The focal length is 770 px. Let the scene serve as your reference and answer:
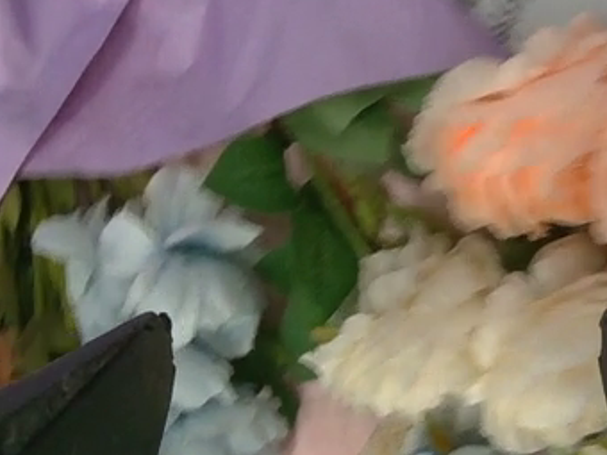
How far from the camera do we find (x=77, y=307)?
1.044ft

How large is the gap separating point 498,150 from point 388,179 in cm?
5.5

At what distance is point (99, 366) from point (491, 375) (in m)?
0.165

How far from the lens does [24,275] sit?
32.6 centimetres

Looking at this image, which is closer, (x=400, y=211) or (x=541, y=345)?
(x=541, y=345)

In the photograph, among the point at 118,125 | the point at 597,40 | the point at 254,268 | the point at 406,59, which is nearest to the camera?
the point at 597,40

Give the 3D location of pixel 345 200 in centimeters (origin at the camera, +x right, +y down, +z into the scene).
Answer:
(1.6, -1.0, 28.1)

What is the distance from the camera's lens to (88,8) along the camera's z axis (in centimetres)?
33.1

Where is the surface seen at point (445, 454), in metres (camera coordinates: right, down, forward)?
(0.055, 0.088, 0.294)

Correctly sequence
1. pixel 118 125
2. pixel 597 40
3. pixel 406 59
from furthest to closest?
pixel 118 125, pixel 406 59, pixel 597 40

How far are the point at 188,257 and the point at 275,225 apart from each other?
0.111 ft

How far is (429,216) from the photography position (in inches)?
10.70

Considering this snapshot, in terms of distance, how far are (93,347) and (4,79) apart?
248 mm

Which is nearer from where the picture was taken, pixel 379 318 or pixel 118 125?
pixel 379 318

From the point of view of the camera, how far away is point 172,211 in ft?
0.962

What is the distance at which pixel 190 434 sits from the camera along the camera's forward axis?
30.6 cm

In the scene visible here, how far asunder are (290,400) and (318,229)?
0.093m

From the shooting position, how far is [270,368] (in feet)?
1.061

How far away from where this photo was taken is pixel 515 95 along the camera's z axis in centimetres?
22.4

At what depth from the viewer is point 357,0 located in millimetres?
268

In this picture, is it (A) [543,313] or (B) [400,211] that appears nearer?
(A) [543,313]

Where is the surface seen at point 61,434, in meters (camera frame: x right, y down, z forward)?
(-0.031, 0.027, 0.104)

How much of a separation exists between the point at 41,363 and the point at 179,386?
0.199 feet
